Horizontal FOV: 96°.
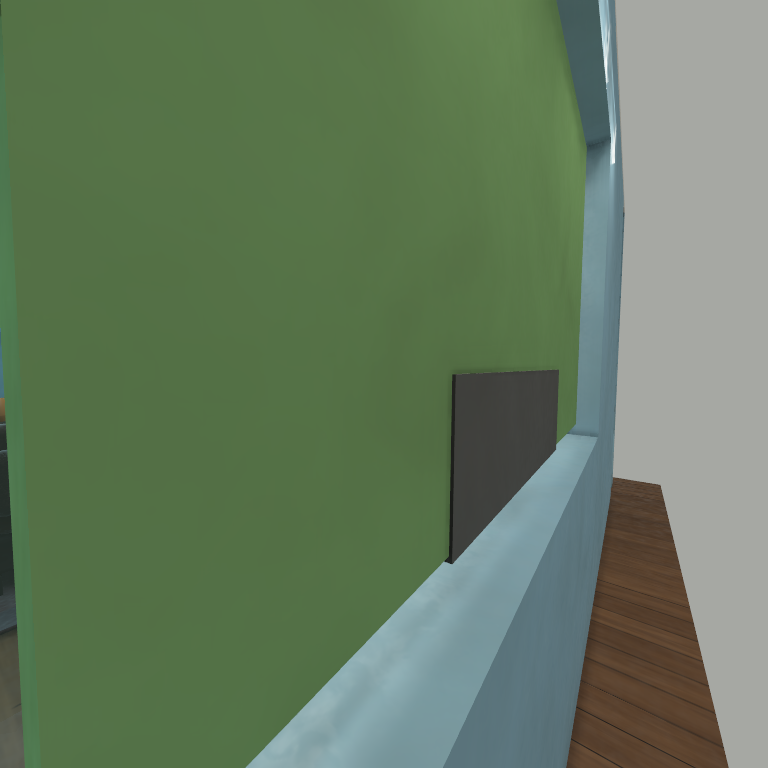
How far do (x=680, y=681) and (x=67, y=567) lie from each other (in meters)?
2.043

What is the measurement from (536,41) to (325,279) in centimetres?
89.5

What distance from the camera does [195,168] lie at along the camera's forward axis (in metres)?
0.185

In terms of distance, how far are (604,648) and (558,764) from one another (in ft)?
2.582

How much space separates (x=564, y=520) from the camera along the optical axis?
0.808 metres

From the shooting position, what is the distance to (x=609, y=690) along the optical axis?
129.1 cm

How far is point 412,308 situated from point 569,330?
113.6 centimetres

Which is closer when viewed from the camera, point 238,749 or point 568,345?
point 238,749

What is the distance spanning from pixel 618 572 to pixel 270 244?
261.0cm

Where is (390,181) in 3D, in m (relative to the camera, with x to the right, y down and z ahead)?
(0.006, -0.193, 0.329)

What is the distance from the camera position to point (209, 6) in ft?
0.615

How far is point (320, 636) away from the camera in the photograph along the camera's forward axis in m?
0.276

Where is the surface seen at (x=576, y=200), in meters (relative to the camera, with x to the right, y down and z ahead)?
(0.727, -0.693, 1.303)

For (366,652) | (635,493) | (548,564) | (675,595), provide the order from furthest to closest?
(635,493), (675,595), (548,564), (366,652)

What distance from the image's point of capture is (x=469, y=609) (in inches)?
18.51

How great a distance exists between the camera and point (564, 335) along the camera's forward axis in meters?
1.198

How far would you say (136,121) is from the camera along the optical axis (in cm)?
16.3

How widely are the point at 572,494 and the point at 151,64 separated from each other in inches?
41.74

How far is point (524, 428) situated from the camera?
769 millimetres

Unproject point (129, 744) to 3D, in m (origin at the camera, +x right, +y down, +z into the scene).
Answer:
(-0.126, 0.178, 0.170)

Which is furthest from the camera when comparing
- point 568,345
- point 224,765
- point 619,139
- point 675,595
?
point 619,139

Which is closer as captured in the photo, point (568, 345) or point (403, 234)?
point (403, 234)

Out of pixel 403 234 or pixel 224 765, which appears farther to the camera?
pixel 403 234
